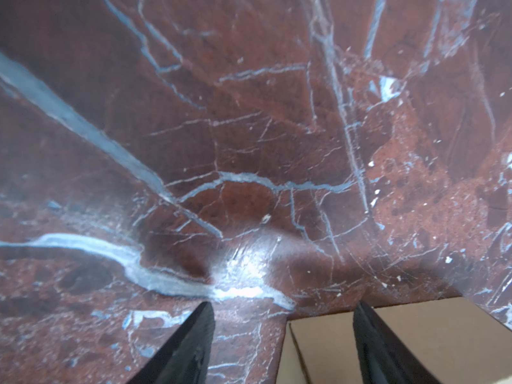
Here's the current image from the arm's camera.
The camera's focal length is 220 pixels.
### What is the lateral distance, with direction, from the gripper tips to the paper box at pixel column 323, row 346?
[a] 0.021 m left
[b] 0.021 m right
[b]

